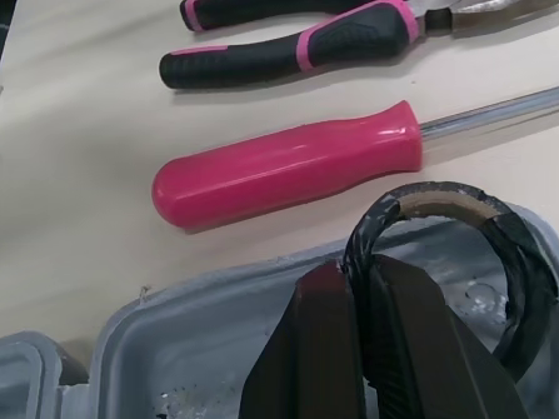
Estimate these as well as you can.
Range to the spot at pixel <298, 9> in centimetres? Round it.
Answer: 22 cm
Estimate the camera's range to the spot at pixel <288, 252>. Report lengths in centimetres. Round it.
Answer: 16 cm
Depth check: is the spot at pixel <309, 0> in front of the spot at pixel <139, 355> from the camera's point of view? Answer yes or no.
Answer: No
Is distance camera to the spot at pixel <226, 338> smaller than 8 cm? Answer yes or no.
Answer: No
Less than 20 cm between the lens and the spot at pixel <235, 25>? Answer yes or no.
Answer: No
